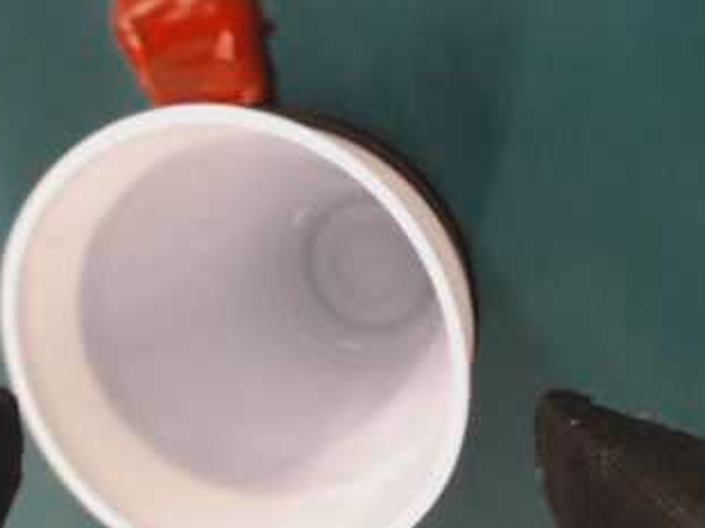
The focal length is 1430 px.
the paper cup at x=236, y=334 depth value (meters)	0.29
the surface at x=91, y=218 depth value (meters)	0.25
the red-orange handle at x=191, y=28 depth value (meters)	0.24
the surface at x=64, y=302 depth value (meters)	0.25
